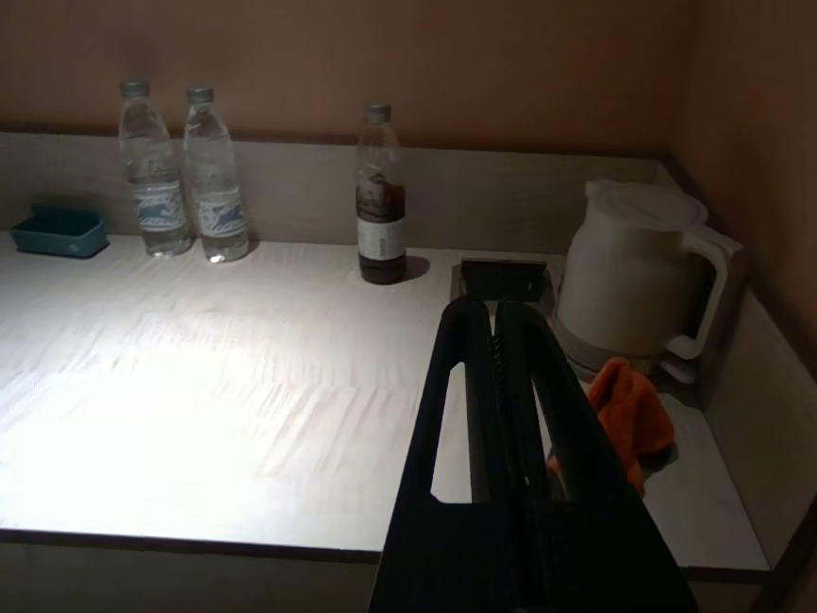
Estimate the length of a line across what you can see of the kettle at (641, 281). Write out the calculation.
Real size ≈ 17.1 cm
Endpoints: (566, 266), (733, 301)
Size in pixels = √((733 − 566)² + (301 − 266)²) = 171 px
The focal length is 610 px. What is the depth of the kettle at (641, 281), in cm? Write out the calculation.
Depth = focal length × real size ÷ size in pixels = 610 × 17.1 ÷ 171 = 61.0 cm
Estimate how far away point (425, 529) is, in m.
0.081
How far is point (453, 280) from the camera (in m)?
0.842
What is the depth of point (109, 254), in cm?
87.9
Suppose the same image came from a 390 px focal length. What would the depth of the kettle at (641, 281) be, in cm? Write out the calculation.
Depth = focal length × real size ÷ size in pixels = 390 × 17.1 ÷ 171 = 39.0 cm
